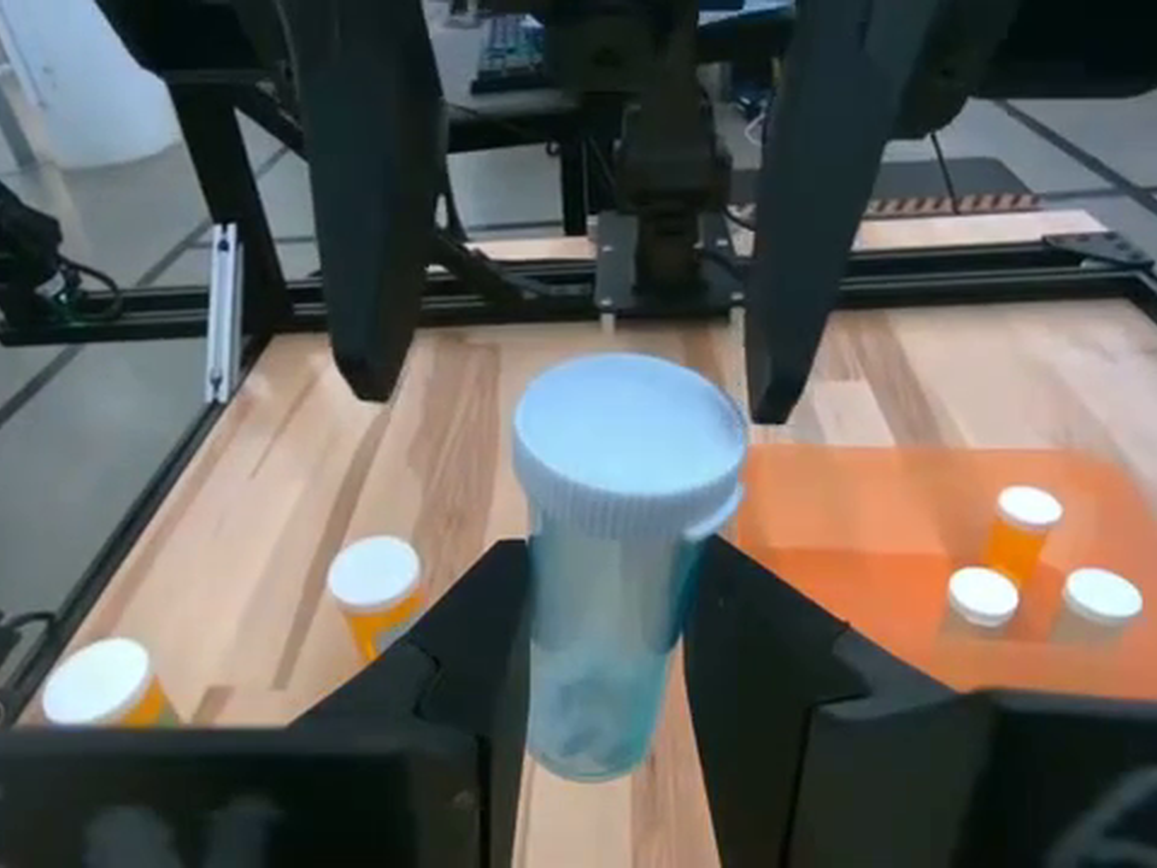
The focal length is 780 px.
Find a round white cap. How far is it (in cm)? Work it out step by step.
Position in the image: (627, 425)
Opposite edges: (514, 446), (746, 446)
Apparent span = 746 - 514 = 232 px
Actual span ≈ 2.5 cm
Distance from the camera = focal length · actual span / apparent span = 780 · 2.5 / 232 = 8.4 cm
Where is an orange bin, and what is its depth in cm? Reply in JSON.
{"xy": [861, 519], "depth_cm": 43.7}
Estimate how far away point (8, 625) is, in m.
0.42
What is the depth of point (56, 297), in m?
0.75
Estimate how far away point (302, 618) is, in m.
0.45
